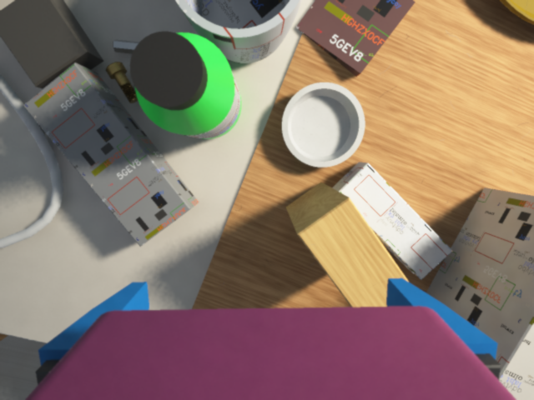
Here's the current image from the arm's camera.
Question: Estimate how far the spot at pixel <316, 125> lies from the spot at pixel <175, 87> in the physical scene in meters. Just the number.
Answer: 0.124

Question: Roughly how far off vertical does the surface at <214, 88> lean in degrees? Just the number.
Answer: 30

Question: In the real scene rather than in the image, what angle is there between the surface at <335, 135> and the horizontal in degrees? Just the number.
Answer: 0

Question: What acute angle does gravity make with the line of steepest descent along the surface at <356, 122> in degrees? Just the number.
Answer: 18

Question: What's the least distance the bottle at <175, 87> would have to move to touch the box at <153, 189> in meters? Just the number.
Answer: 0.024

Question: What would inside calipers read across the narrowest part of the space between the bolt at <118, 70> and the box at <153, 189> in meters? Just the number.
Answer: 0.006

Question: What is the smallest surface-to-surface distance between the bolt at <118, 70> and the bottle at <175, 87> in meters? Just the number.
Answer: 0.021

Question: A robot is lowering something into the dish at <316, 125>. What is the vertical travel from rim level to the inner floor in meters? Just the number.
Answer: 0.011

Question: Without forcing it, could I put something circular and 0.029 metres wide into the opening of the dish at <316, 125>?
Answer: Yes.

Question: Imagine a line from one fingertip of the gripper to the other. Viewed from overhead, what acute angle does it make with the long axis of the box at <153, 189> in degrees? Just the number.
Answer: 54

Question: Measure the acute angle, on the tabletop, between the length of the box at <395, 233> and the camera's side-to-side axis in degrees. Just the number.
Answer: 45

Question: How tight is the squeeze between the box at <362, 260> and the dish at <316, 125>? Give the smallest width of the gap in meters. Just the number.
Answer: 0.012

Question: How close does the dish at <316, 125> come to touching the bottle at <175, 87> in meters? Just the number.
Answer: 0.030

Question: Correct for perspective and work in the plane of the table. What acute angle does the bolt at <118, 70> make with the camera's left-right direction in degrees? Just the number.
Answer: 60

